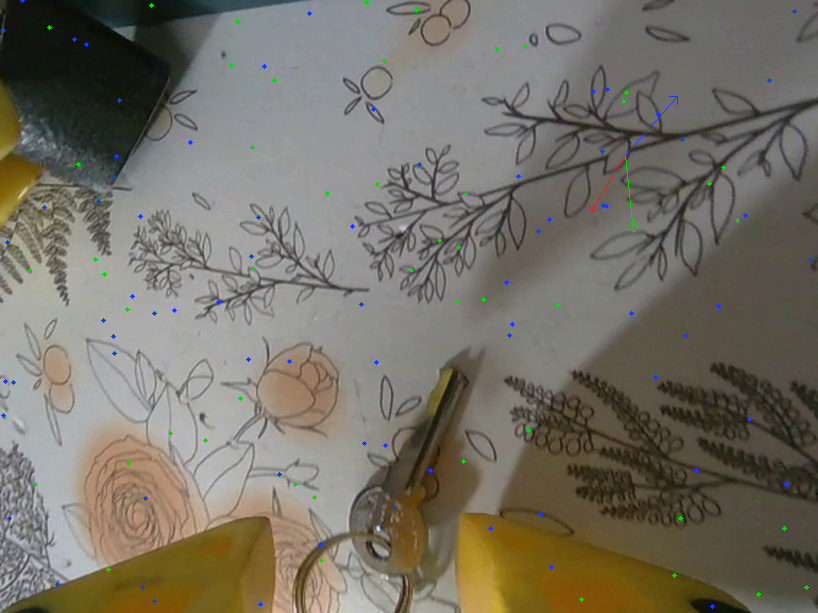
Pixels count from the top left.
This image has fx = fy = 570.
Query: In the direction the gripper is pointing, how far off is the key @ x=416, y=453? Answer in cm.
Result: 1.2 cm
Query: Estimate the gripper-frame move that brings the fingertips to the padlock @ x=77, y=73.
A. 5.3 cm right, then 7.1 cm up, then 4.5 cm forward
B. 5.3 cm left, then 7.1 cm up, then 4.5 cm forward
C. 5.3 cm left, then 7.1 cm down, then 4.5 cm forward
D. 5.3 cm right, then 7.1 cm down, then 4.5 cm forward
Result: B
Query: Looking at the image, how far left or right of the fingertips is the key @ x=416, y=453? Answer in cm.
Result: 0.9 cm right
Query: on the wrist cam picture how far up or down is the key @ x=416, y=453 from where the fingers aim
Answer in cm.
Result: 1.0 cm up
